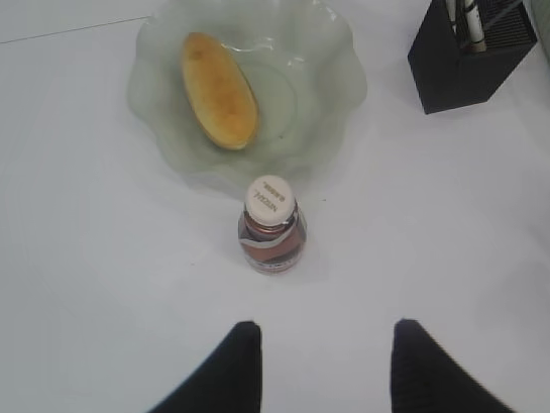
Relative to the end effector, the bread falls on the left.
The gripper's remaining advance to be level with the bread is 35.4 cm.
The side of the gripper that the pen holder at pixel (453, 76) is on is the right.
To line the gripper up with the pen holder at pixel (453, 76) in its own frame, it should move 11.9 cm right and 3.6 cm up.
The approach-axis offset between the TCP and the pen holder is 37.4 cm.
